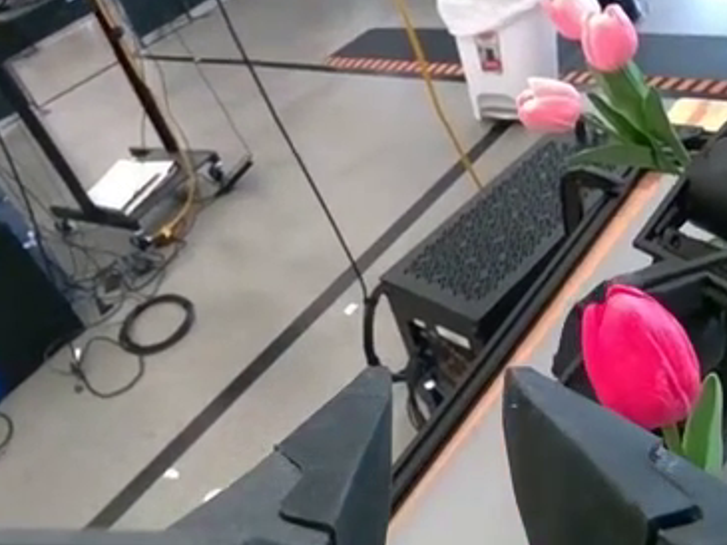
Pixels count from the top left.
**Question:** Is the point at 54,273 at less than 6.2 metres from the camera?
**Answer:** yep

**Question:** Looking at this photo, what's the depth of the point at 92,86?
**Answer:** roughly 4.43 metres

**Question:** From where this photo was taken, how far away is the point at 490,327?
**Answer:** roughly 1.11 metres

**Question:** Depth reading at the point at 76,420?
**Answer:** roughly 2.07 metres

